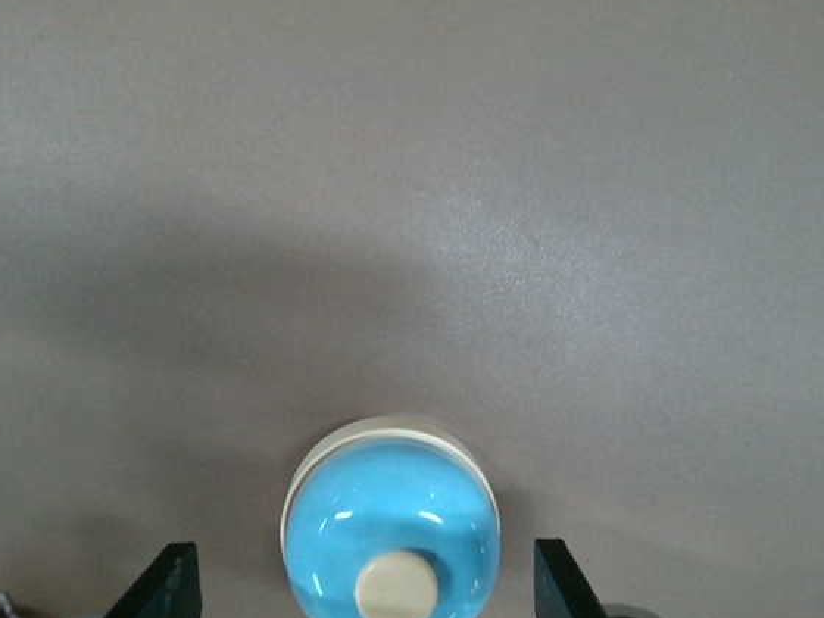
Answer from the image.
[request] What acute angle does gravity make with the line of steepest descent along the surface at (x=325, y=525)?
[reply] approx. 60°
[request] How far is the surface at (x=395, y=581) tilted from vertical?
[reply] approx. 79°
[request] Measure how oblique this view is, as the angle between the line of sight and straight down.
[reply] approx. 4°
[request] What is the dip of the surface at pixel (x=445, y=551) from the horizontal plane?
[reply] approx. 21°
